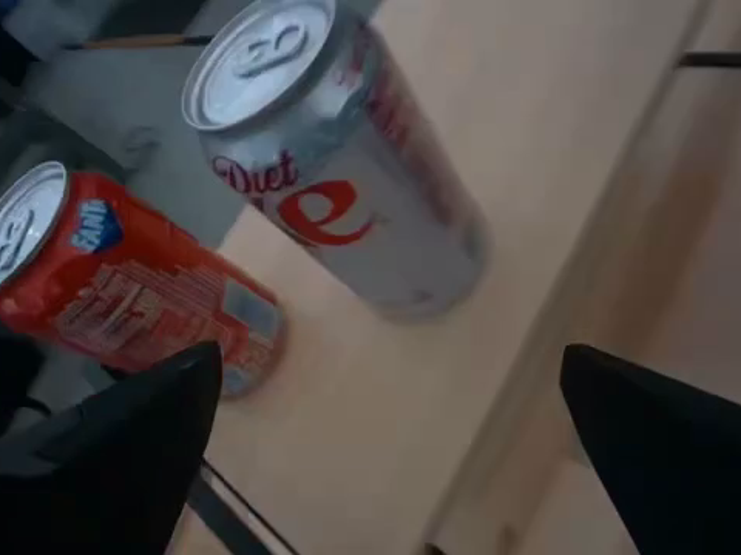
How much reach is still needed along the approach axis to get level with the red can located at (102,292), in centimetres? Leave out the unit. 6.1
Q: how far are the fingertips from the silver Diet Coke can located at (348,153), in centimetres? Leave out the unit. 6.0
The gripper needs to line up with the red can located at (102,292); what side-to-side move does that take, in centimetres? left by 9.5
